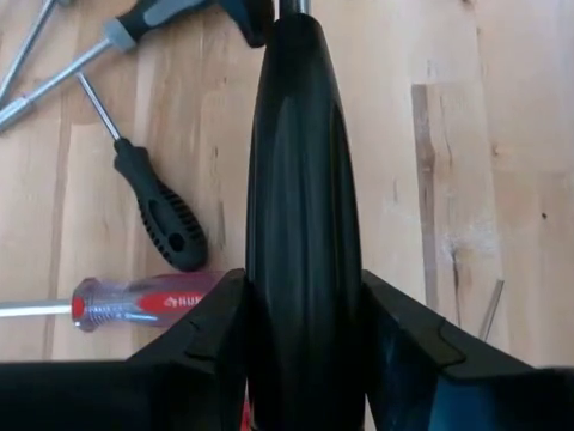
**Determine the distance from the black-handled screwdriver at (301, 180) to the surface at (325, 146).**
roughly 1.0 centimetres

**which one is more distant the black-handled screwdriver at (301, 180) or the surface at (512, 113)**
The surface at (512, 113) is further.

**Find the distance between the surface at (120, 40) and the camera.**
The camera is 24.1 centimetres from the surface at (120, 40).

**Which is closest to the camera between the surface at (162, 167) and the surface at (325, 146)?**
The surface at (325, 146) is closer to the camera.

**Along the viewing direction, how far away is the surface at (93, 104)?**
About 24.8 centimetres from the camera.

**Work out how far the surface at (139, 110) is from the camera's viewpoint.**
I'd estimate 24.8 centimetres.

